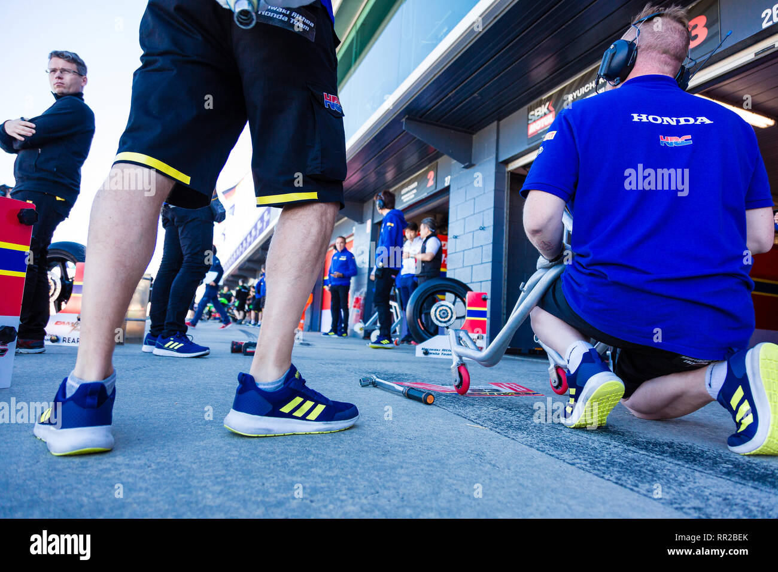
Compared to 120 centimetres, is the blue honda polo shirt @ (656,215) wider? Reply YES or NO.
NO
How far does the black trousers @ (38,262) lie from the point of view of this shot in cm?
253.8 centimetres
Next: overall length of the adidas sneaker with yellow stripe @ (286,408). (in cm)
27.0 centimetres
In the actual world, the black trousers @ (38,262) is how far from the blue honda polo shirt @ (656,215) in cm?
266.5 centimetres
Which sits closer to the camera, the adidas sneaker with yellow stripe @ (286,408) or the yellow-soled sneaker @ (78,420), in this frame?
The yellow-soled sneaker
